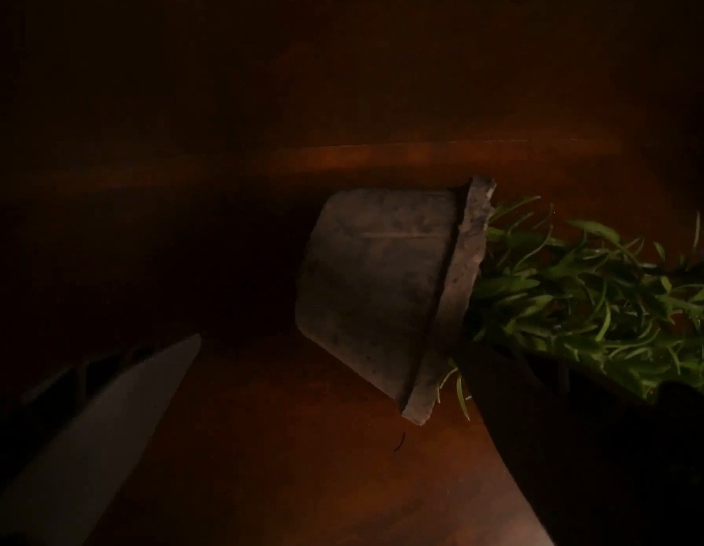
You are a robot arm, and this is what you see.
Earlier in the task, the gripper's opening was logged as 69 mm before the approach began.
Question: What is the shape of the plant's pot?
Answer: It is round and tapered, narrowing from the rim towards the base.

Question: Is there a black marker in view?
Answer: No, there isn't

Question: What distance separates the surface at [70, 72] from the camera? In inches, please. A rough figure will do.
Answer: 5

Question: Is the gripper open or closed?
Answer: Open

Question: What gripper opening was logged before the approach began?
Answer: The logged gripper opening was 69 mm.

